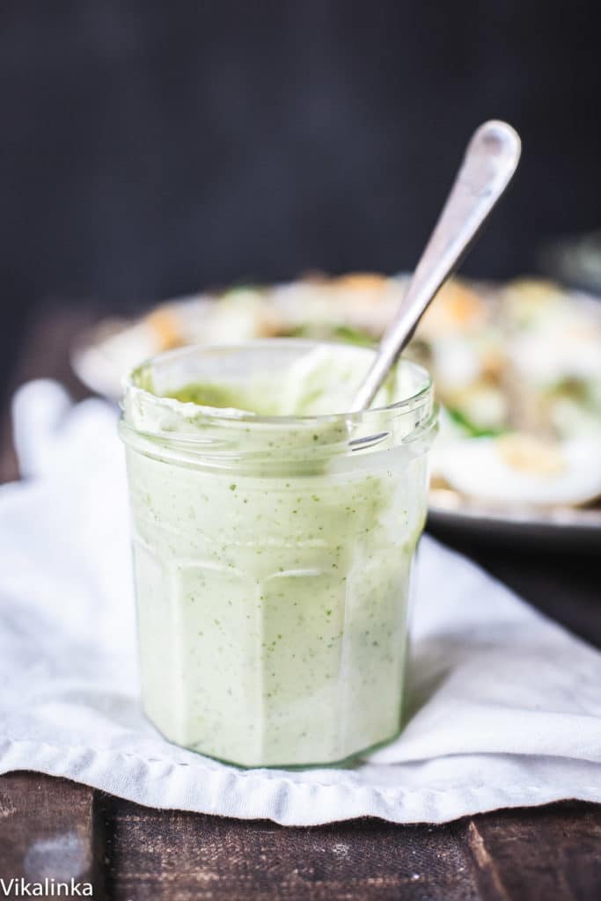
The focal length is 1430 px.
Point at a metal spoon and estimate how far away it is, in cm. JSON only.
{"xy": [448, 241], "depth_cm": 35.5}
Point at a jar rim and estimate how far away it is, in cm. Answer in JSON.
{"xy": [280, 419], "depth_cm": 32.7}
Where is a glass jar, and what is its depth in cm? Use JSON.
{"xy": [271, 559], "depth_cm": 34.0}
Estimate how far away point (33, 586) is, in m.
0.431
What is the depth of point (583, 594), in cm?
44.1
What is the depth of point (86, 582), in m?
0.442
